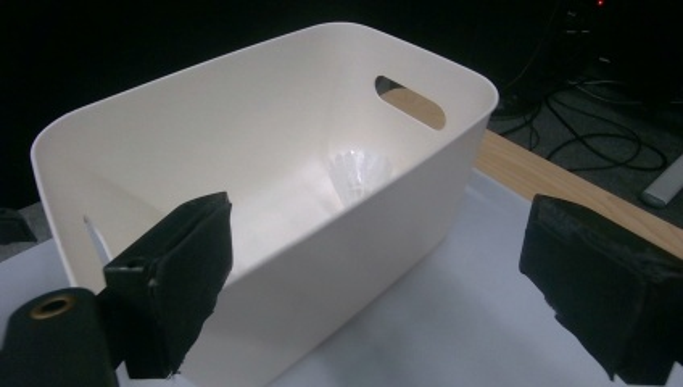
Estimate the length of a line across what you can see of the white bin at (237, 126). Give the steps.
Real span ≈ 22.6 cm
Opposite edges: (233, 52), (335, 328)
Span in the image = √((335 − 233)² + (328 − 52)²) = 294 px
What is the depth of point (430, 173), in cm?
19.9
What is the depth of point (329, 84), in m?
0.348
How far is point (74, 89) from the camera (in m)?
0.945
